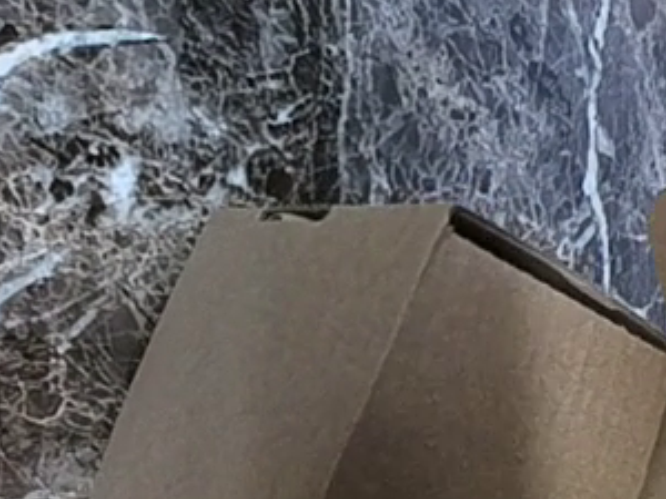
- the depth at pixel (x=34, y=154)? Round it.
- about 17 cm
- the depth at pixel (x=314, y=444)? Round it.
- about 10 cm
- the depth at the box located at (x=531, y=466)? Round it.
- about 11 cm
